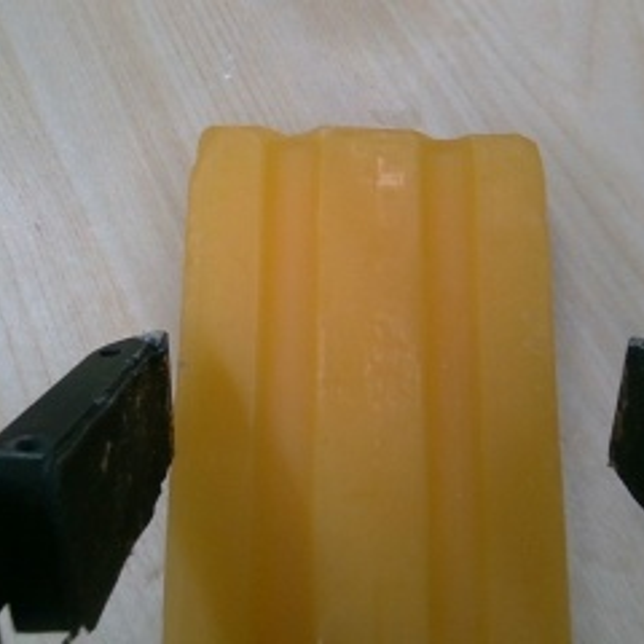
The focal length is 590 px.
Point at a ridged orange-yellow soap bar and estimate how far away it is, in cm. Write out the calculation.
Pixel: (368, 516)
Endpoints: (178, 386), (554, 386)
Span in the image = 554 - 178 = 376 px
Real span ≈ 7.1 cm
Distance from the camera = focal length × real span / span in the image = 590 × 7.1 / 376 = 11.1 cm
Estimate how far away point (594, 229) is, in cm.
15.1
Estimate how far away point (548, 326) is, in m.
0.11
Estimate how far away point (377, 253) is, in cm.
11.4
